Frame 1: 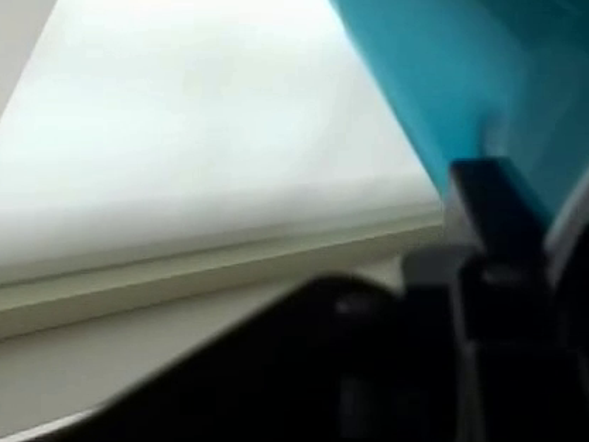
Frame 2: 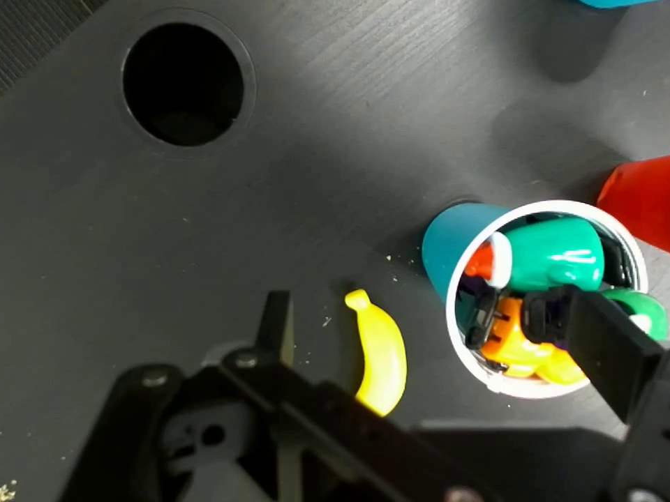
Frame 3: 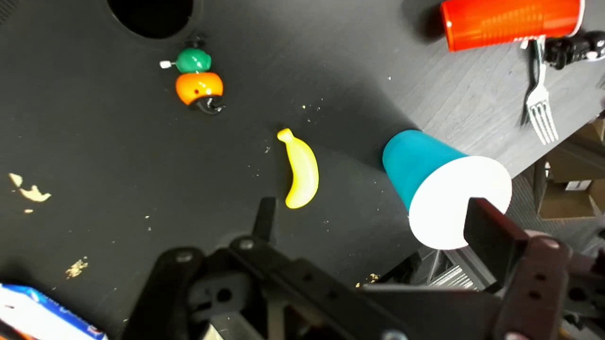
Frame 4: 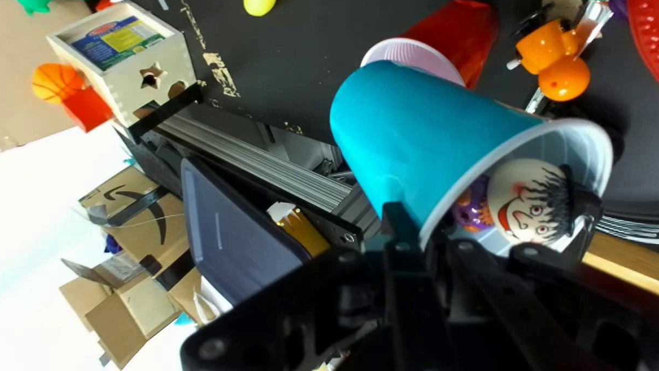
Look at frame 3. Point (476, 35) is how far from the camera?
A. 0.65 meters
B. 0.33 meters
B
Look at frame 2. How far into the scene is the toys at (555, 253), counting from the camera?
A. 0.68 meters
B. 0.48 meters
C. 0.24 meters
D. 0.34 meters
C
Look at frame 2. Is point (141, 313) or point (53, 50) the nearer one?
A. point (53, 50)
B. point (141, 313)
A
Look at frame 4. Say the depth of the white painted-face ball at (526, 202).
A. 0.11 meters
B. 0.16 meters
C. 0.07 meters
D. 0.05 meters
B
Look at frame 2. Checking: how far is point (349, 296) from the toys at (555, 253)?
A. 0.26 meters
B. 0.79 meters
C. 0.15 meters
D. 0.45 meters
C
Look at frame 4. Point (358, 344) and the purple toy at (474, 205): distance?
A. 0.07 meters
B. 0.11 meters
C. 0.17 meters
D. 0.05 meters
B
